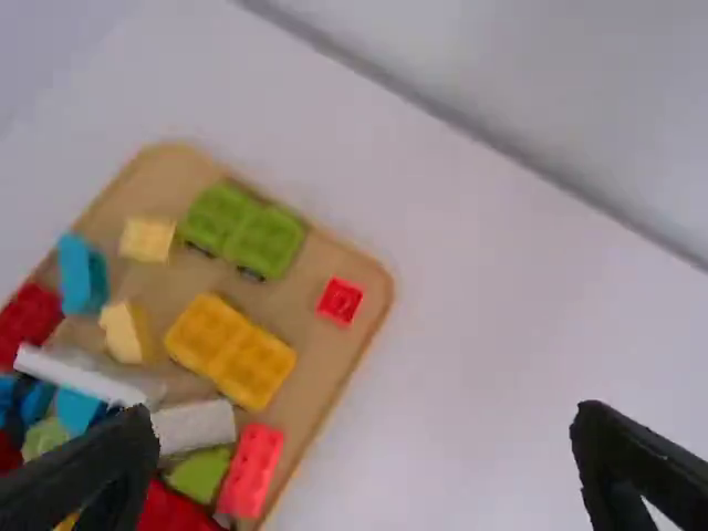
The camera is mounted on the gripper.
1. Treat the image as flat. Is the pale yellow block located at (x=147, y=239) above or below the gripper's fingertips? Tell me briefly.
In the image, the pale yellow block located at (x=147, y=239) is above the gripper's fingertips.
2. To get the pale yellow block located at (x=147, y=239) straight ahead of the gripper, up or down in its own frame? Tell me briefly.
Shift down.
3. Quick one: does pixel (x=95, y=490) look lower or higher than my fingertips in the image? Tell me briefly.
Pixel (x=95, y=490) is lower in the image.
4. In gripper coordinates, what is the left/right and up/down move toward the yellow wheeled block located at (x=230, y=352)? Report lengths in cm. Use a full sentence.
Move the gripper 10.6 centimetres to the left and 13.7 centimetres down.
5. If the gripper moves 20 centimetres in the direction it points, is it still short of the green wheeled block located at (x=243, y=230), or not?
yep
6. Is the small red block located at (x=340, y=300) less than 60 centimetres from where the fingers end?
yep
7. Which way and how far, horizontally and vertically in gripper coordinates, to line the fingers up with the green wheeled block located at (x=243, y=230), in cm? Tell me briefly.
It's 10.5 centimetres to the left and 6.2 centimetres down.
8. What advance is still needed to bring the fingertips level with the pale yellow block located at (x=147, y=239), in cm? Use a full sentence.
In the pointing direction, the distance still to close between the jaws and the pale yellow block located at (x=147, y=239) is 27.4 centimetres.
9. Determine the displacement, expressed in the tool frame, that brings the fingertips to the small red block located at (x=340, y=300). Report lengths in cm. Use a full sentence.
You'd move 2.0 centimetres to the left, 11.4 centimetres down and 25.1 centimetres forward.
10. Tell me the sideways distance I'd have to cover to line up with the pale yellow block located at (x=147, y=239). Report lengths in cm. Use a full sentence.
Seen from the wrist camera, the pale yellow block located at (x=147, y=239) is offset from the fingertips by 18.6 centimetres to the left.
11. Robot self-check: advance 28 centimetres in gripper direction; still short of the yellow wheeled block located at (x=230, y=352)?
nope
